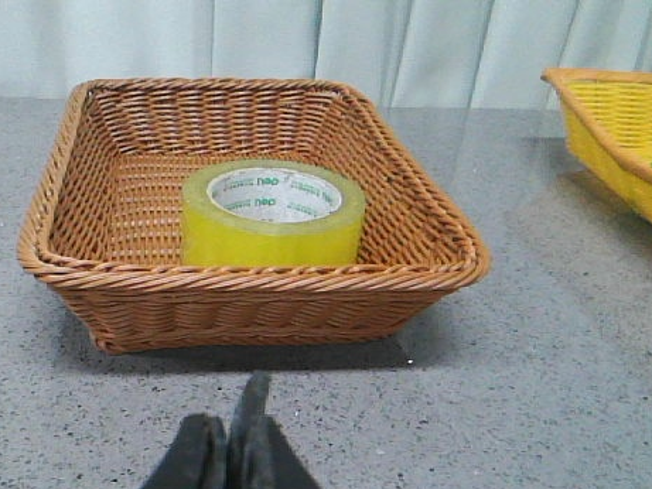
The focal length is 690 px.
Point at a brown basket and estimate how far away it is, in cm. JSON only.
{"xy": [101, 236], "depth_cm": 46.0}
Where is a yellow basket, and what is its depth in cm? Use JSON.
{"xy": [623, 113], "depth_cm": 66.8}
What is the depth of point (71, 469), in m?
0.31
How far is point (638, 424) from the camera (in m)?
0.35
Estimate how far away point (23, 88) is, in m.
0.76
